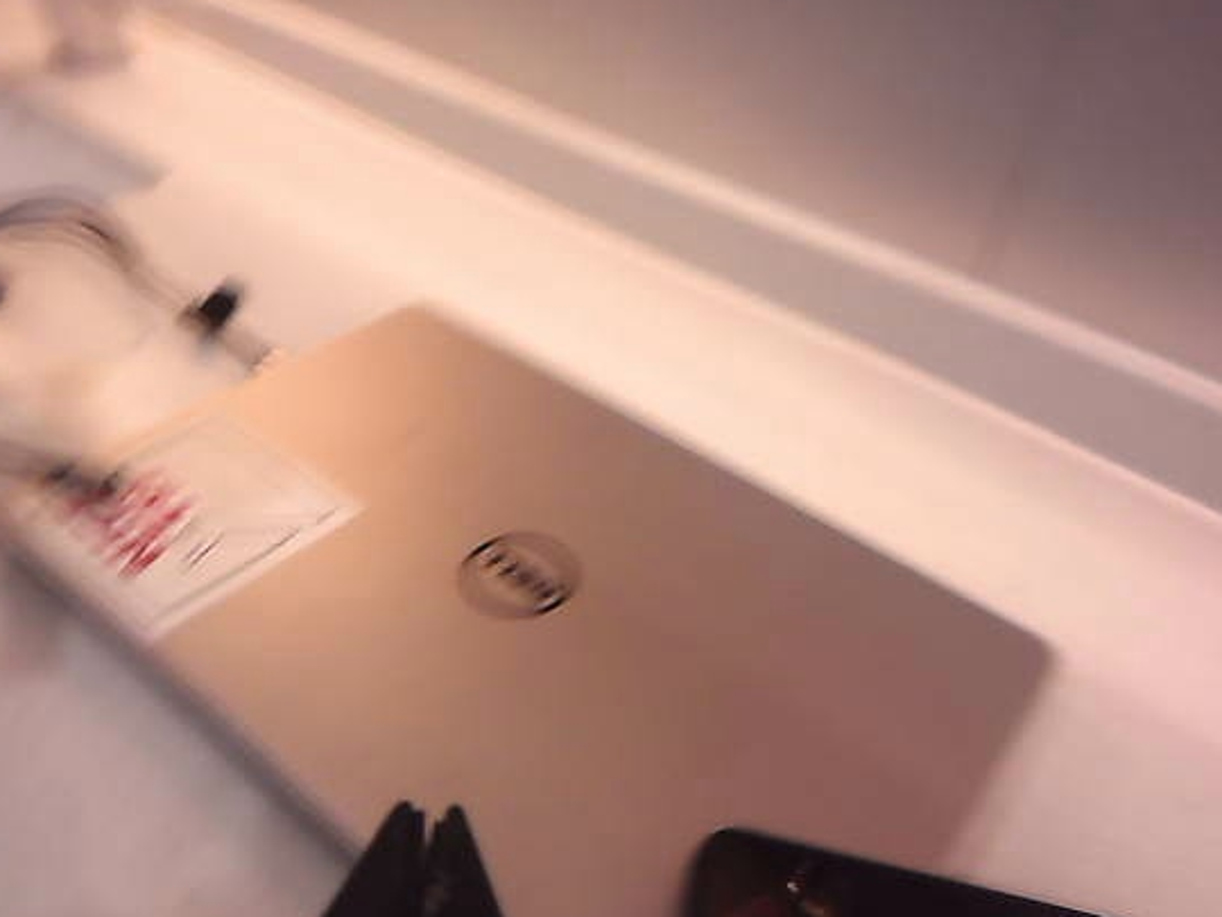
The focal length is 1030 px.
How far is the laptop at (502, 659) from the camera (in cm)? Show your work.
Actual size: about 30.0 cm
Edges: (118, 451), (856, 852)
Size in pixels = sqrt((856 - 118)^2 + (852 - 451)^2) = 840 px
Distance from the camera = focal length * actual size / size in pixels = 1030 * 30.0 / 840 = 36.8 cm
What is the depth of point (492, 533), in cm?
38.9
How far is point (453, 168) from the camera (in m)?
0.693
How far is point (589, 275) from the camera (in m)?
0.596
